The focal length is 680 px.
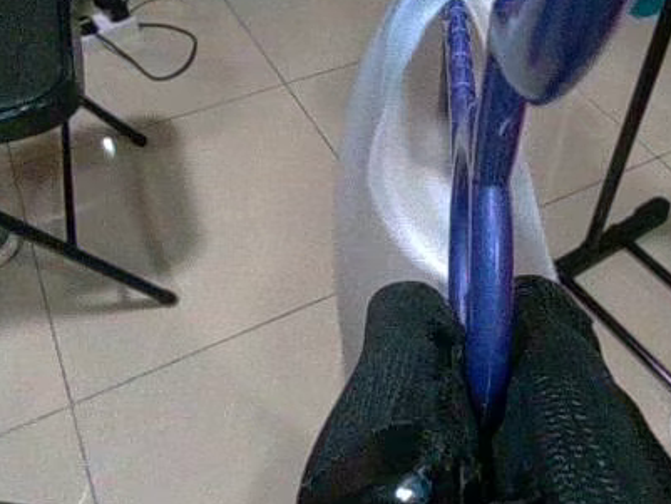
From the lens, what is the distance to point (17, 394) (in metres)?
1.04

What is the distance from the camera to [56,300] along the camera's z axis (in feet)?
3.79

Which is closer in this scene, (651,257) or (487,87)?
(487,87)

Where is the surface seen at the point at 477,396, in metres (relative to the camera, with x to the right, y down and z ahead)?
(0.015, 0.015, 0.072)

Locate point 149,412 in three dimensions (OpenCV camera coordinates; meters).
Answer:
(-0.259, 0.226, 0.995)

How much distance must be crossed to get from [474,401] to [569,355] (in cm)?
1.1

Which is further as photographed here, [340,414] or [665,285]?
[665,285]

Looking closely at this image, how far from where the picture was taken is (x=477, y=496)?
0.06m

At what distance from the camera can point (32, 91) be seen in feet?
2.81

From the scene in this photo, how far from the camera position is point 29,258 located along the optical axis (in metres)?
1.22

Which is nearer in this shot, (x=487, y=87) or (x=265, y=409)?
(x=487, y=87)

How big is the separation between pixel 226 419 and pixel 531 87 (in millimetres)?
963

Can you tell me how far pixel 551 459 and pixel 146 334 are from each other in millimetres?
1081

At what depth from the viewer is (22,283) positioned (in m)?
1.19

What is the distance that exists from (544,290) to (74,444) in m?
1.01

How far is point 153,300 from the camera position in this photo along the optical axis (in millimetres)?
1127

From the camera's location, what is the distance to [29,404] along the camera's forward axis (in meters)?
1.03
